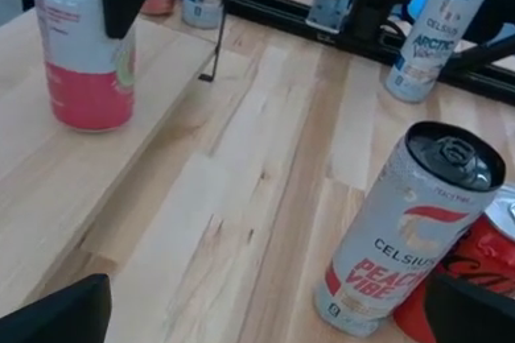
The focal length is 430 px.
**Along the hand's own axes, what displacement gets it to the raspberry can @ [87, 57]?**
10.8 centimeters to the left / 6.0 centimeters up / 21.8 centimeters forward

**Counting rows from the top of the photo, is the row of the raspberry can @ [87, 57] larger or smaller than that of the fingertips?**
smaller

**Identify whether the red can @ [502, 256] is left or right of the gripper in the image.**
right

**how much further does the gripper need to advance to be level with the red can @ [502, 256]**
12.7 centimeters

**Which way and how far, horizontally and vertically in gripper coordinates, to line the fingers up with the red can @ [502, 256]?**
14.8 centimeters to the right / 4.8 centimeters down

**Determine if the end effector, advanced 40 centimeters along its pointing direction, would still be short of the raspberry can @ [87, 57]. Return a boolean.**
false

